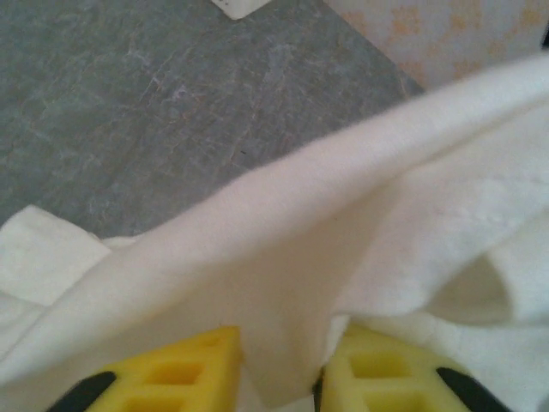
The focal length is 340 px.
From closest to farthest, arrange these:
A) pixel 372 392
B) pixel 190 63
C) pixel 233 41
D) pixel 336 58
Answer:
1. pixel 372 392
2. pixel 190 63
3. pixel 233 41
4. pixel 336 58

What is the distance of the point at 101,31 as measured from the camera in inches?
15.31

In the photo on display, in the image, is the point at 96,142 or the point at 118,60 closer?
the point at 96,142

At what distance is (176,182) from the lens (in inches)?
13.57

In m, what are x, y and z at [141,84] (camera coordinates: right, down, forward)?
(-0.145, -0.138, 0.378)

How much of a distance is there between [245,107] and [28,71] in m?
0.23

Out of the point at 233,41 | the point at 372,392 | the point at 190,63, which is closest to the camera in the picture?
the point at 372,392

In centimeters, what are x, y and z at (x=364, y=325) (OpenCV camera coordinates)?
(2.2, 2.8, 7.9)

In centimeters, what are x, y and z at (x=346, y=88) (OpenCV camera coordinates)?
(11.3, -17.6, 50.2)

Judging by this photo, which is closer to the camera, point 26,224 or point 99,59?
point 26,224

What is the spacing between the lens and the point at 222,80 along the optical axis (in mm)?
423

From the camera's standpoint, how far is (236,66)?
1.450ft

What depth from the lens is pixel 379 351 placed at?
0.07m

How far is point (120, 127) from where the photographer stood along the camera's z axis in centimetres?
34.7

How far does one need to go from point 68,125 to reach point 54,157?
3.8 cm

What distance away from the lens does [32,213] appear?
25.6 cm

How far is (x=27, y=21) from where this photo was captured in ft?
1.18

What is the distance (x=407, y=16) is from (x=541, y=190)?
63.5 centimetres

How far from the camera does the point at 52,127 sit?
32.2cm

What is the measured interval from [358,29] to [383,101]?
8.10 inches

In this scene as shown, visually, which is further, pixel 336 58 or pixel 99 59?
pixel 336 58

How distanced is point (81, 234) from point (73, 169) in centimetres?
8.6

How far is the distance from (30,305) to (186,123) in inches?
9.01
